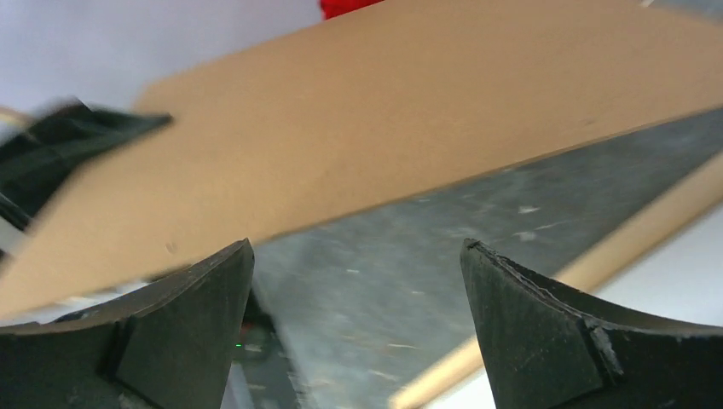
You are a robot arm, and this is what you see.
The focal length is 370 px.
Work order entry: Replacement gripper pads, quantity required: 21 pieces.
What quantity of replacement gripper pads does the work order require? The work order requires 21 pieces.
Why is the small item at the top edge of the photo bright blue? The small item at the top edge is not blue; it is bright red.
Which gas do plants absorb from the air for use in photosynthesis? Carbon dioxide.
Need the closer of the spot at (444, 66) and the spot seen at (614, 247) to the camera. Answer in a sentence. The closer one is the spot at (444, 66).
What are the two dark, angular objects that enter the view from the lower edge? They are the fingers of the gripper.
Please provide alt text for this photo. Two dark gripper fingers are seen above a mottled grey surface, with a broad, flat tan panel beyond them.
